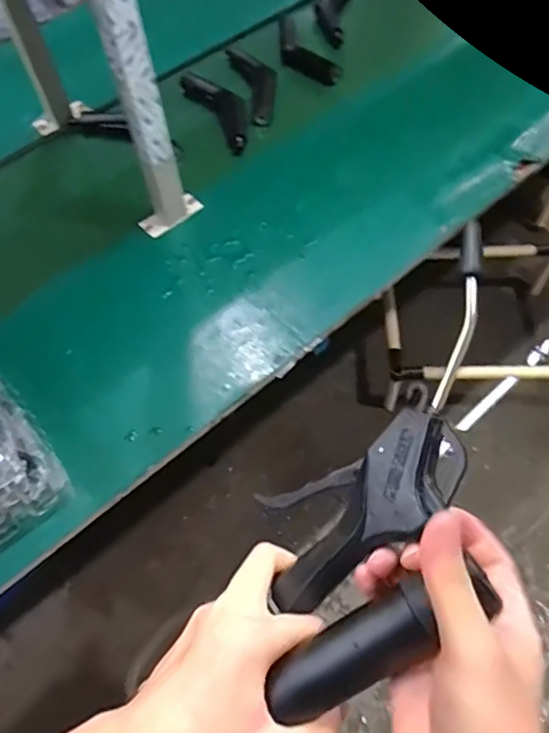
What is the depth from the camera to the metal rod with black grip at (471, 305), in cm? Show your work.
Edges: (475, 219), (439, 413)
Actual size parallel to the image plane ≈ 10.5 cm
Size in the image = sqrt((475 - 439)^2 + (413 - 219)^2) = 197 px
Focal length ≈ 570 px
Distance = focal length * actual size / size in the image = 570 * 10.5 / 197 = 30.4 cm
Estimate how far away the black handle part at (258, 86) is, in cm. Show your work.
Edges: (233, 48), (263, 127)
Actual size parallel to the image plane ≈ 16.1 cm
Size in the image = sqrt((263 - 233)^2 + (127 - 48)^2) = 85 px
Distance = focal length * actual size / size in the image = 570 * 16.1 / 85 = 108.0 cm
